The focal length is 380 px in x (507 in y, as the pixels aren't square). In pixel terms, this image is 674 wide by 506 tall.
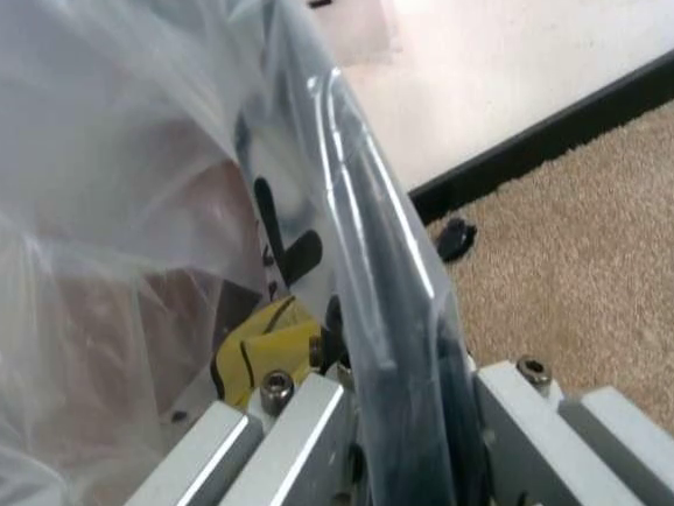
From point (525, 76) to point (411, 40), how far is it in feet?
0.48

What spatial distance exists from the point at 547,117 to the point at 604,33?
0.272 feet

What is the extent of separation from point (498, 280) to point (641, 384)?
0.487 feet

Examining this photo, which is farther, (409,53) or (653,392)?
(409,53)

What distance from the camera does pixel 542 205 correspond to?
1.502 feet

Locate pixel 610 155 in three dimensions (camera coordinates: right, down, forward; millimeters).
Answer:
(328, -88, 454)

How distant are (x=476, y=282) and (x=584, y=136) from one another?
0.20 m

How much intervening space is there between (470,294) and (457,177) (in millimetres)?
118

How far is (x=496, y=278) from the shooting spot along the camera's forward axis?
43.7 centimetres

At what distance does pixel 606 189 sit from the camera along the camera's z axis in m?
0.43

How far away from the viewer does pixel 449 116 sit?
1.475 feet

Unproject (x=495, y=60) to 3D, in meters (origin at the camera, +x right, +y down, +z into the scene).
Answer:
(0.176, -0.161, 0.423)

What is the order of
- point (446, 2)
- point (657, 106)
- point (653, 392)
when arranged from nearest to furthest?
1. point (653, 392)
2. point (446, 2)
3. point (657, 106)

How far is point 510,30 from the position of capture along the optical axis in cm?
40.8

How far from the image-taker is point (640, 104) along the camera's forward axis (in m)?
0.46

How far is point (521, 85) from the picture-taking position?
1.451 feet

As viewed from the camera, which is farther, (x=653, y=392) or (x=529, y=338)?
(x=529, y=338)

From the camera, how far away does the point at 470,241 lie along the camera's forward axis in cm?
47.2

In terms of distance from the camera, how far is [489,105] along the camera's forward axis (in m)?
0.45

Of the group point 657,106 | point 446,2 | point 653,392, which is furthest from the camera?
point 657,106

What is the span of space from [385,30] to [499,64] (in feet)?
0.58

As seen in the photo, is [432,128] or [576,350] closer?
[576,350]

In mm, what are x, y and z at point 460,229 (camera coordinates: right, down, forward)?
(157, -23, 486)
